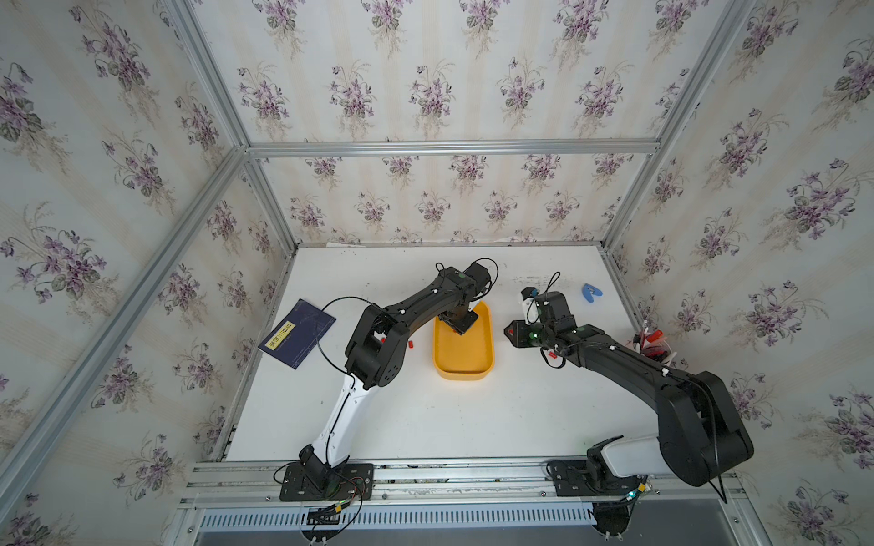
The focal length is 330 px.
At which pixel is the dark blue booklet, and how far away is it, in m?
(291, 341), 0.959 m
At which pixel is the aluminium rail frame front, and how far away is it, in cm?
(509, 502), 72.7 cm
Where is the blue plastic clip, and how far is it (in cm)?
(587, 289), 108.5 cm
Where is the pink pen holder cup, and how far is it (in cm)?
(655, 346), 86.1 cm
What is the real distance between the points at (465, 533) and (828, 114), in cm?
106.4
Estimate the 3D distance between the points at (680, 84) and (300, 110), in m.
1.00
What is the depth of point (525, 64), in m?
0.84
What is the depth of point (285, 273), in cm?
120.4
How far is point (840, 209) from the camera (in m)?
0.59
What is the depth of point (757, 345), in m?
0.73
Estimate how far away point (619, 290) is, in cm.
113.2
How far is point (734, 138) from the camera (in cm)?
77.5
